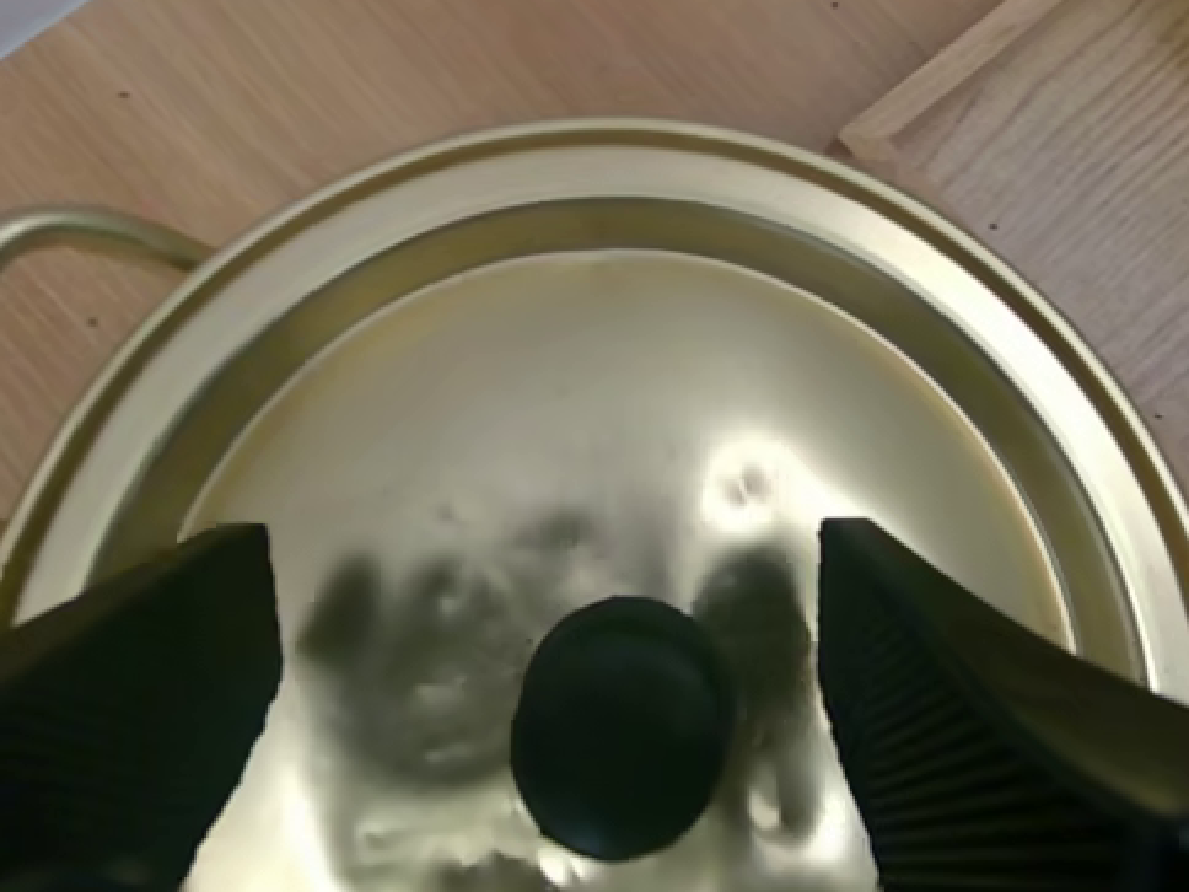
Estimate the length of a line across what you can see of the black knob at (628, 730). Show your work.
Real size ~ 2.4 cm
Opposite edges: (520, 702), (726, 757)
Size in the image = sqrt((726 - 520)**2 + (757 - 702)**2) = 213 px
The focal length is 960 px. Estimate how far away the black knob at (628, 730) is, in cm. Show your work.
Depth = focal length * real size / size in the image = 960 * 2.4 / 213 = 10.8 cm
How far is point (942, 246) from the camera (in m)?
0.145
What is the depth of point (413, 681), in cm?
12.7
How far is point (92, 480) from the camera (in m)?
0.131
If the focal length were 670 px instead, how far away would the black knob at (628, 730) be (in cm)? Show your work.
Depth = focal length * real size / size in the image = 670 * 2.4 / 213 = 7.5 cm
